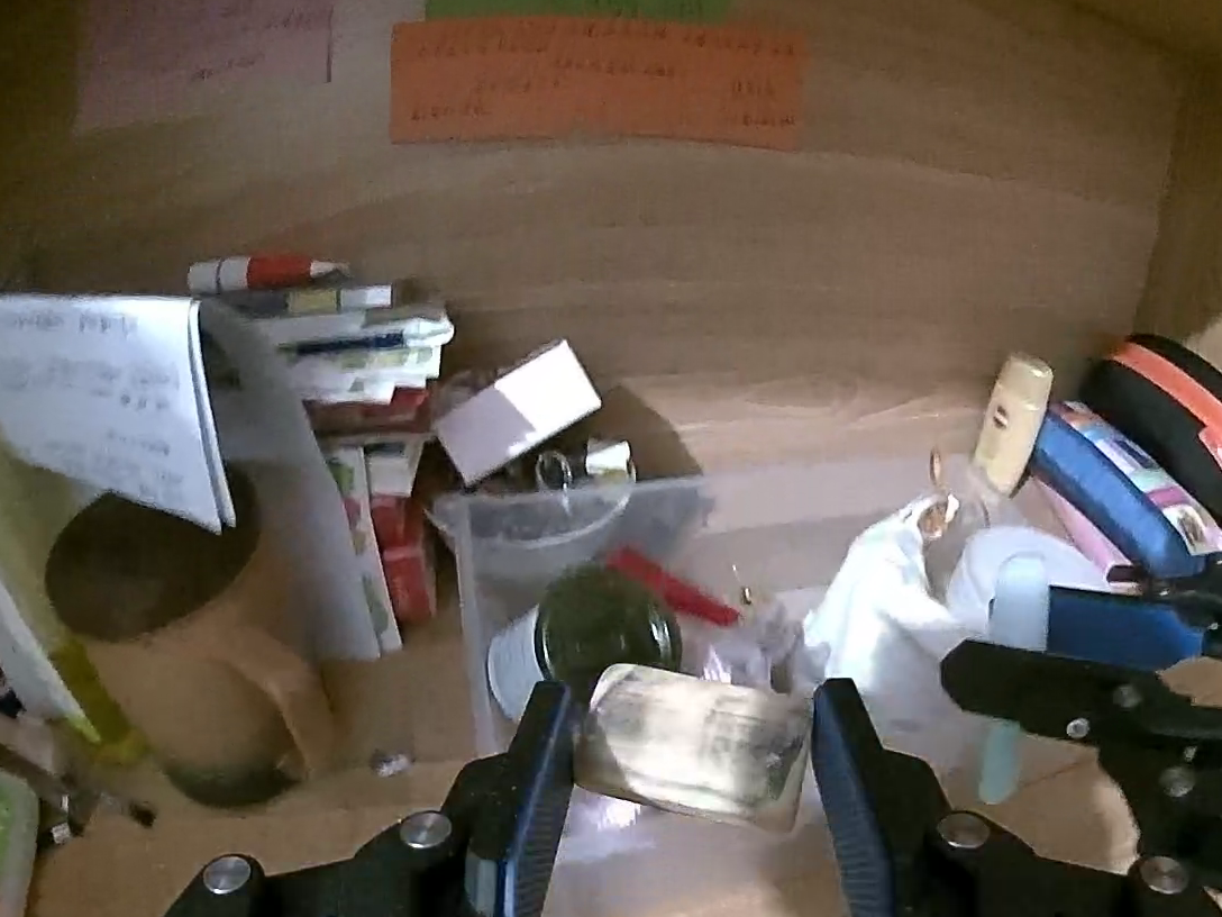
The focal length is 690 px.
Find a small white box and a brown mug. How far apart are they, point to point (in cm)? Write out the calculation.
Small white box: at (543, 395), depth ~ 29.3 cm
Brown mug: at (188, 623), depth ~ 16.6 cm
Difference in the image plane ~ 12.2 cm
Depth difference = 29.3 - 16.6 = 12.7 cm
Distance = sqrt(difference in the image plane**2 + depth difference**2) = sqrt(12.2**2 + 12.7**2) = 17.6 cm
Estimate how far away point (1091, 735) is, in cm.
12.2
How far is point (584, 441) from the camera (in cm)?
34.9
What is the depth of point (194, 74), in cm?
20.6
